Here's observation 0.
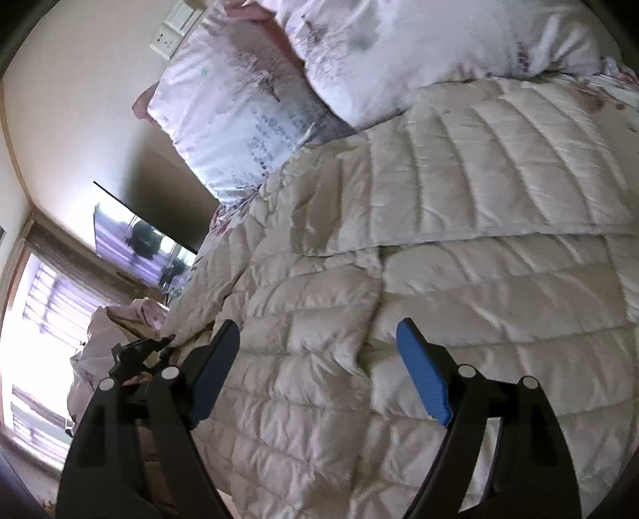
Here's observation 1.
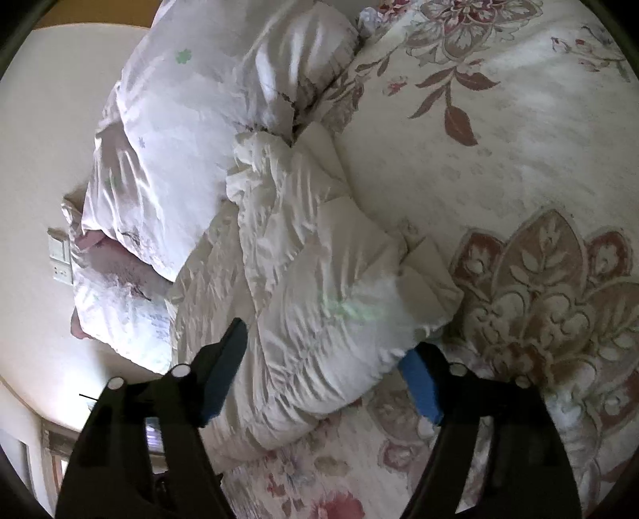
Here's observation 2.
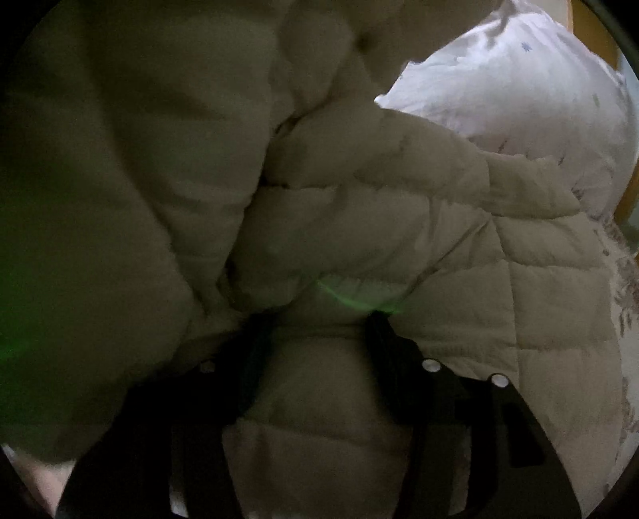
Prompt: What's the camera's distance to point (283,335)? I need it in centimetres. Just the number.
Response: 10.8

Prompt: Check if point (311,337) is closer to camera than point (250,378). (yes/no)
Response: No.

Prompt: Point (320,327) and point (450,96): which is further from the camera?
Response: point (450,96)

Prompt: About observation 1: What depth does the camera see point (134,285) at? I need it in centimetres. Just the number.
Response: 39.8

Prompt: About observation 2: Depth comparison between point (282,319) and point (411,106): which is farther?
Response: point (411,106)

